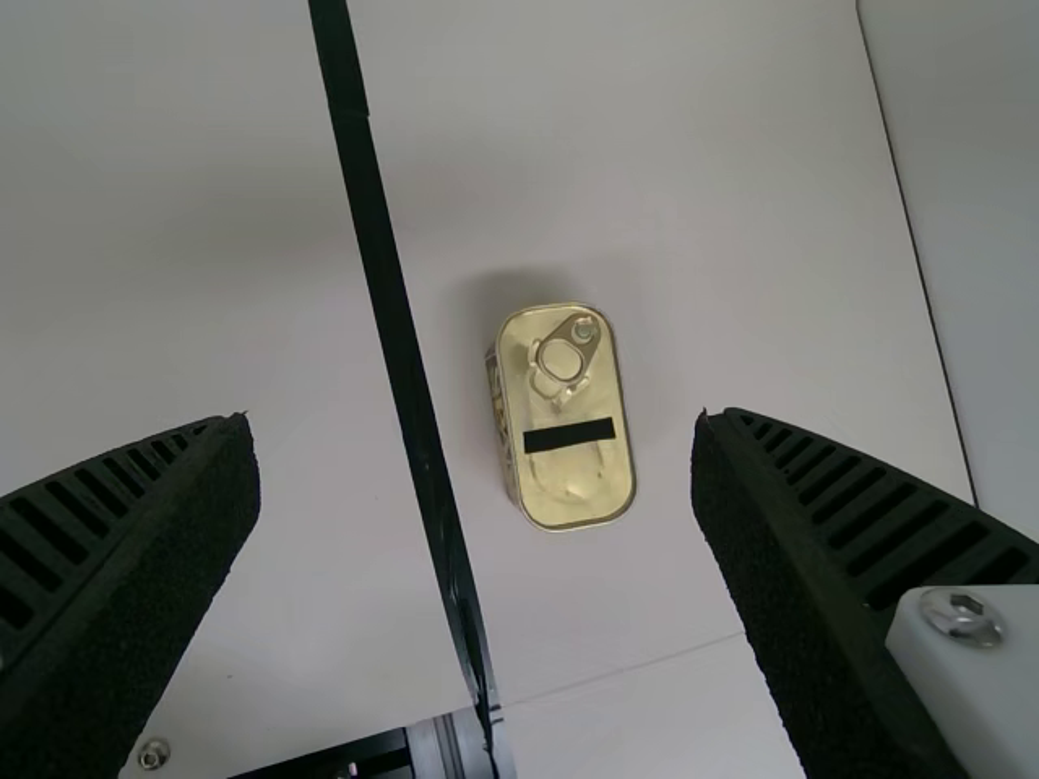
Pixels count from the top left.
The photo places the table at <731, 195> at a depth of 0.363 m.
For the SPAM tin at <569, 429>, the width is 0.058 m.
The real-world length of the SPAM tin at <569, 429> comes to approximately 0.101 m.
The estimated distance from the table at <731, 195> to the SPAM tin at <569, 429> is 0.178 m.
